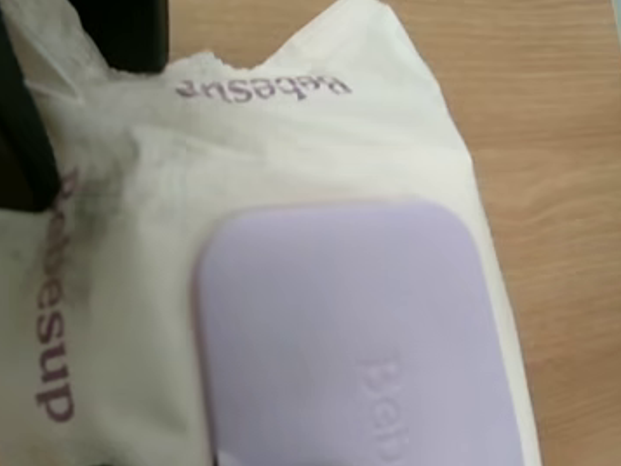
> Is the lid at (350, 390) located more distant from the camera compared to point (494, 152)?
No.
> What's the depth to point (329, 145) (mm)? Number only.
149
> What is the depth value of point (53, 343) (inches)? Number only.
4.9
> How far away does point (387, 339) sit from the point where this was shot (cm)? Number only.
13.3
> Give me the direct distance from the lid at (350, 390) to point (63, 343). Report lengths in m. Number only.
0.054
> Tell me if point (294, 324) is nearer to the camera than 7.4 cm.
No.
